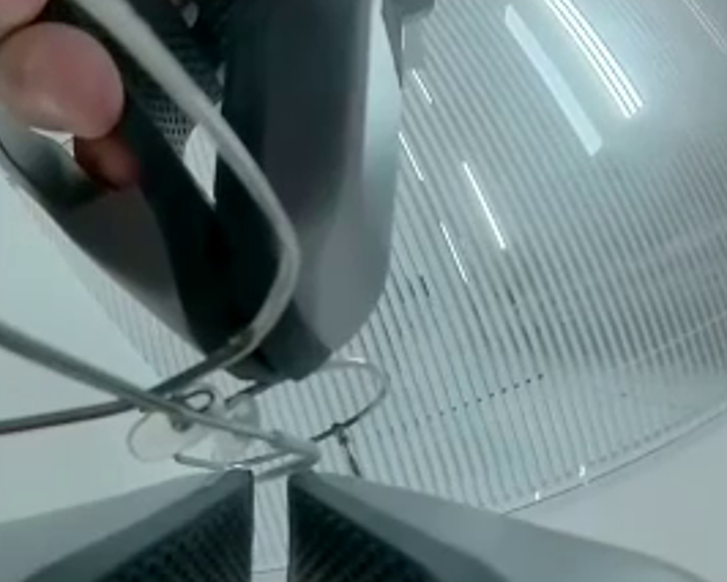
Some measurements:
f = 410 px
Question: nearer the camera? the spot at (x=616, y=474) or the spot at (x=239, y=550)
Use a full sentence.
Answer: Between the spot at (x=239, y=550) and the spot at (x=616, y=474), the nearer to the camera turns out to be the spot at (x=239, y=550).

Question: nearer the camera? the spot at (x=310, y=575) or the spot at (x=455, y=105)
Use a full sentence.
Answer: Between the spot at (x=455, y=105) and the spot at (x=310, y=575), the nearer to the camera turns out to be the spot at (x=310, y=575).

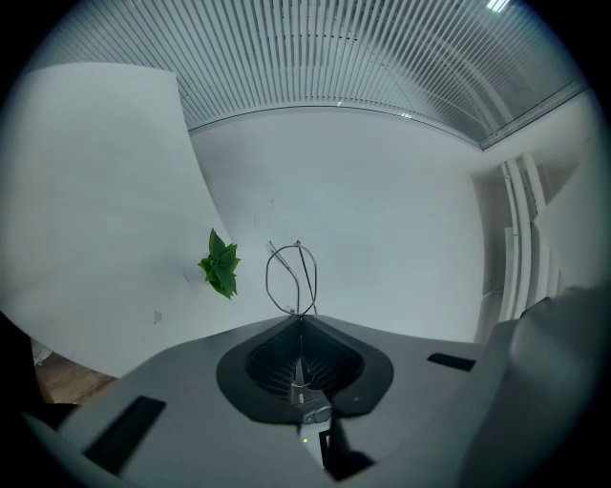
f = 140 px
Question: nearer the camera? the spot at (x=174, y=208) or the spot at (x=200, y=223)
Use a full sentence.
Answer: Between the spot at (x=200, y=223) and the spot at (x=174, y=208), the nearer to the camera turns out to be the spot at (x=174, y=208).

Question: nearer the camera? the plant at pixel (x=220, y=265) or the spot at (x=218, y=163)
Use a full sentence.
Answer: Between the spot at (x=218, y=163) and the plant at pixel (x=220, y=265), the nearer to the camera turns out to be the plant at pixel (x=220, y=265).

